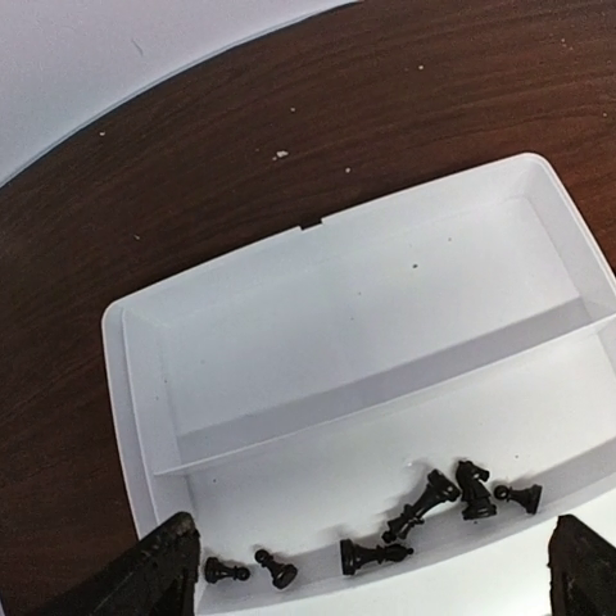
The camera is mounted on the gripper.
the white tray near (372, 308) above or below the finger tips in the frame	above
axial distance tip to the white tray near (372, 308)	16.7 centimeters
